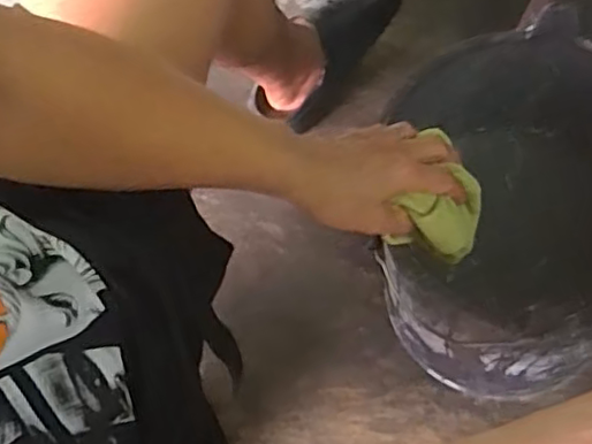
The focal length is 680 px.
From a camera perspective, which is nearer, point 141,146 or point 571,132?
point 141,146

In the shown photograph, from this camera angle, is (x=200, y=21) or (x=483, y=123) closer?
(x=200, y=21)

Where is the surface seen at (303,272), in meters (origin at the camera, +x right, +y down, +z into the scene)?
(0.010, 0.061, 0.850)

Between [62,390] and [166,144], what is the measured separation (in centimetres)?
14.2

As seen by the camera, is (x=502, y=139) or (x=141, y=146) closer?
(x=141, y=146)

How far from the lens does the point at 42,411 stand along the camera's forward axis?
30.9 centimetres

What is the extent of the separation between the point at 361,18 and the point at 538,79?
28.7cm

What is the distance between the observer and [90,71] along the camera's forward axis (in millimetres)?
352

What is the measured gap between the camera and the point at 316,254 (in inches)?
33.68

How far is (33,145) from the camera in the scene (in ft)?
1.17

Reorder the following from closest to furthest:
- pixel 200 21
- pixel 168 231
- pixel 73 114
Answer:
pixel 73 114
pixel 200 21
pixel 168 231

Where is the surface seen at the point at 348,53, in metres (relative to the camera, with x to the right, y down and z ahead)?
(0.070, -0.226, 0.908)

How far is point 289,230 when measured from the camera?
0.88 m

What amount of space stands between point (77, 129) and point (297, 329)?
505 mm

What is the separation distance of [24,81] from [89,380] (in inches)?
5.62

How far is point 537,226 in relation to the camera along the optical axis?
679 millimetres

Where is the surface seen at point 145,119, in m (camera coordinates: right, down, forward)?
(-0.080, -0.056, 0.379)

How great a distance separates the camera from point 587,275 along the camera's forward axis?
2.128 feet

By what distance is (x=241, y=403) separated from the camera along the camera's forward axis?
792 millimetres

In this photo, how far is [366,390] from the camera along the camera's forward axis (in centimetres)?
77.1

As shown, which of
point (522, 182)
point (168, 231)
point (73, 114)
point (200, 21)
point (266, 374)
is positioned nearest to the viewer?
point (73, 114)

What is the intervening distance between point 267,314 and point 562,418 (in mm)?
534
